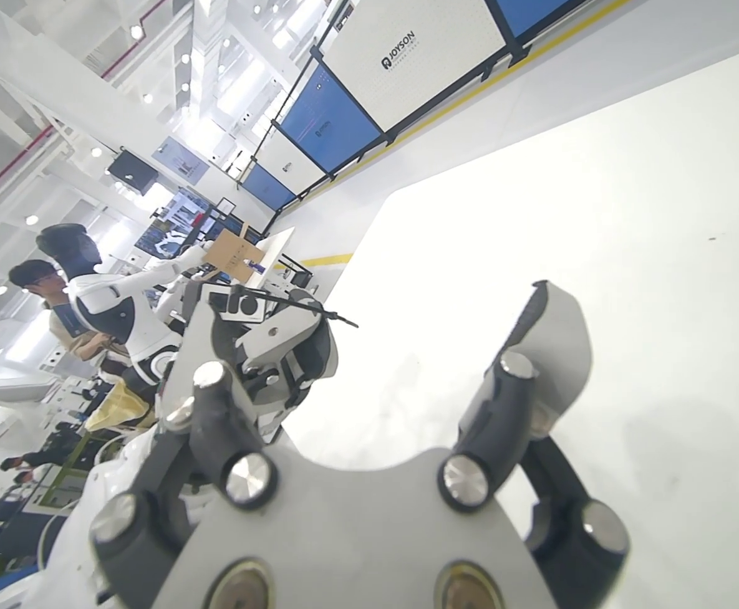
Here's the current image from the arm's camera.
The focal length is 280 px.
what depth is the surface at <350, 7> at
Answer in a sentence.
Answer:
It's roughly 2.33 m from the lens.
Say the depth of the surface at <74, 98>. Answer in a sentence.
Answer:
It's 2.92 m away.
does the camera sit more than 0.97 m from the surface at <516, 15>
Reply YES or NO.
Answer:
YES.
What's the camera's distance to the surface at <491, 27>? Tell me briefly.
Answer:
1.98 m from the camera.
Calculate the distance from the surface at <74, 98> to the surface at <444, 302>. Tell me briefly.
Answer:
About 4.67 m apart.
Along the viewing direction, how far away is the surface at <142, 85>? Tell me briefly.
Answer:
Roughly 4.03 m from the viewpoint.
